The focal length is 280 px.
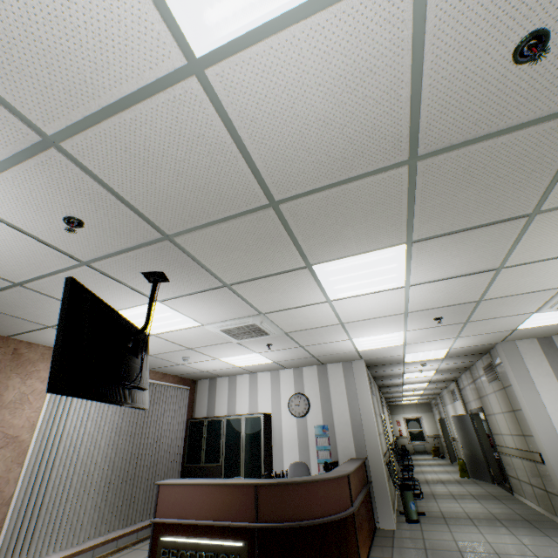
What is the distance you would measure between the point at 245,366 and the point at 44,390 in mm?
3965

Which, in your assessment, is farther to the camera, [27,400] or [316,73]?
[27,400]

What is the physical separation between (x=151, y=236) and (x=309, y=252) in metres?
1.46

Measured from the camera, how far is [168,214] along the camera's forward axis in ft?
7.23

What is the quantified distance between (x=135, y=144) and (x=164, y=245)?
1029mm

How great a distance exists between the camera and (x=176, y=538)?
3.74 meters

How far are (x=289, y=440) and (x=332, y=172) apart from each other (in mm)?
6865

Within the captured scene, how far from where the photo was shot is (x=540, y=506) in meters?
6.05

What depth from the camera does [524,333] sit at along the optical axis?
5660mm

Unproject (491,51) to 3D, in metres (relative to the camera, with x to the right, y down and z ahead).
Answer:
(1.02, -1.09, 1.34)

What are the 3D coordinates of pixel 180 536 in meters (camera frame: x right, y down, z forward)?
(-1.32, 3.44, 3.73)

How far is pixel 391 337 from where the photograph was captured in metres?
5.49

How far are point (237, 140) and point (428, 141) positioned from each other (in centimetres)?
119

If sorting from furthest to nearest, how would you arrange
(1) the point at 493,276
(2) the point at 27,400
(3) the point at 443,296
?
(2) the point at 27,400
(3) the point at 443,296
(1) the point at 493,276

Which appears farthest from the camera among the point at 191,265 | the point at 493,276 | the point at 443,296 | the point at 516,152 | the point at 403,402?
the point at 403,402

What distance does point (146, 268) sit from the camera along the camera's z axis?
2.87 meters

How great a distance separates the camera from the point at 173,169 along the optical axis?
1.83 m

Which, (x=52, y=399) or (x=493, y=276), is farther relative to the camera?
(x=52, y=399)

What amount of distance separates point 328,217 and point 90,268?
2.42 metres

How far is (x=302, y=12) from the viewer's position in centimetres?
119

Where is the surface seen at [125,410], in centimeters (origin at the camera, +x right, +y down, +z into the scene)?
(-330, 283, 601)

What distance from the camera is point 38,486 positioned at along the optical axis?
432 centimetres

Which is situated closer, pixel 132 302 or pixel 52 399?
pixel 132 302
